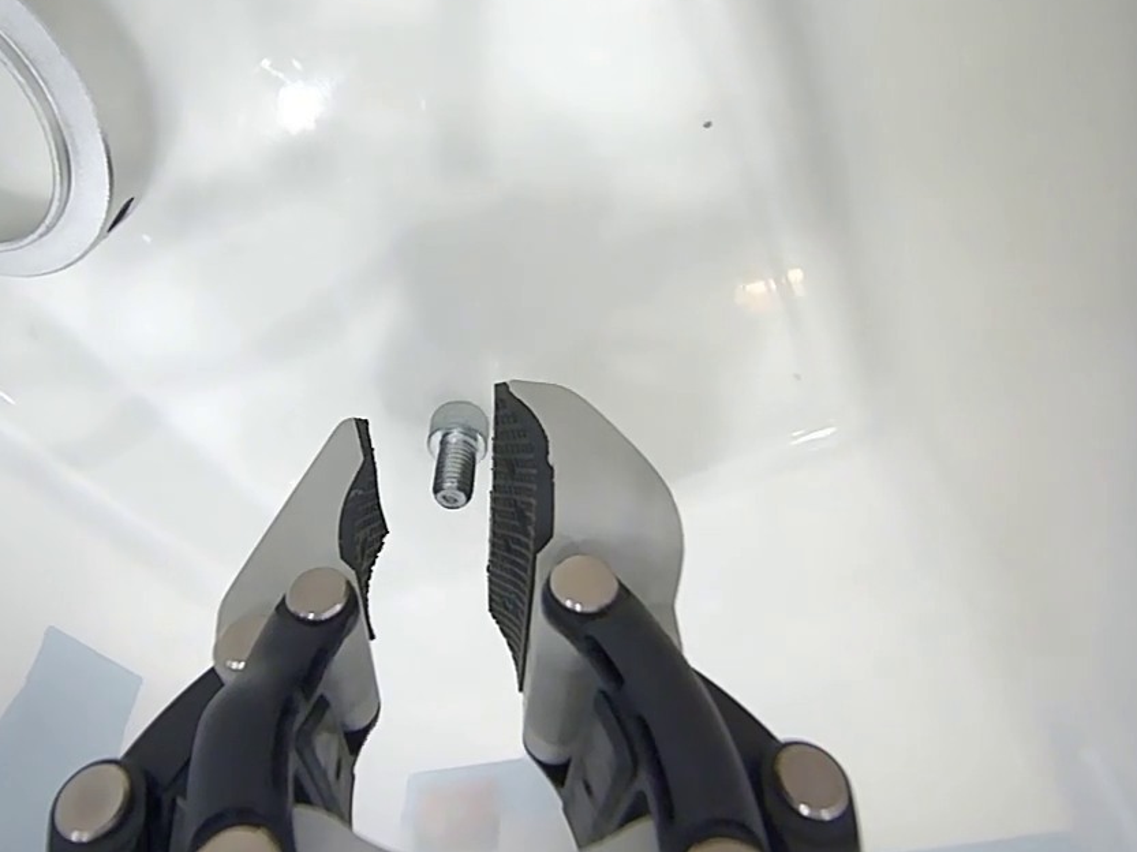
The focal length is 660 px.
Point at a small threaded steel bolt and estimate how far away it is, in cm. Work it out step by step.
Position in the image: (452, 456)
Edge pixels: (457, 400), (457, 508)
Span in the image = 508 - 400 = 108 px
Real span ≈ 2.3 cm
Depth = focal length * real span / span in the image = 660 * 2.3 / 108 = 14.1 cm
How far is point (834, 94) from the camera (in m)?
0.09
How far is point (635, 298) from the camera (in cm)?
11.7
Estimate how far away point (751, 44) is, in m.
0.09
